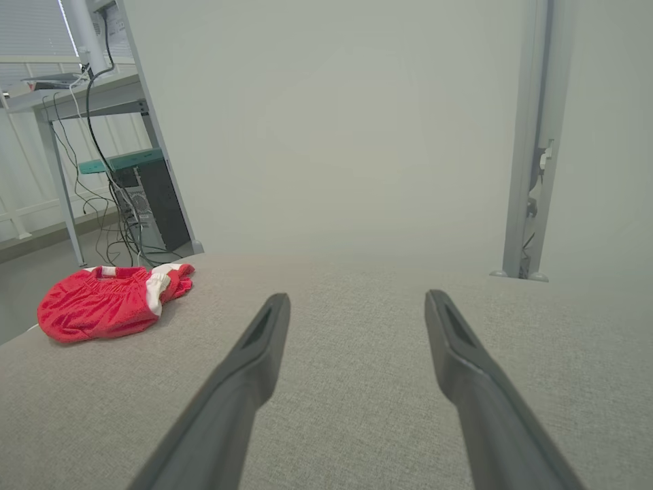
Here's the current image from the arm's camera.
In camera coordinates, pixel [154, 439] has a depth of 25cm.
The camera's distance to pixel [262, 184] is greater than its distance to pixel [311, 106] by 16cm.
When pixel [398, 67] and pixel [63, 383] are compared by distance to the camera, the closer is pixel [63, 383].
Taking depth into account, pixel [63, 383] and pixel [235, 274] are 24cm apart.
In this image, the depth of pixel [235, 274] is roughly 52cm.
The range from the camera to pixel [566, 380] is 23cm.
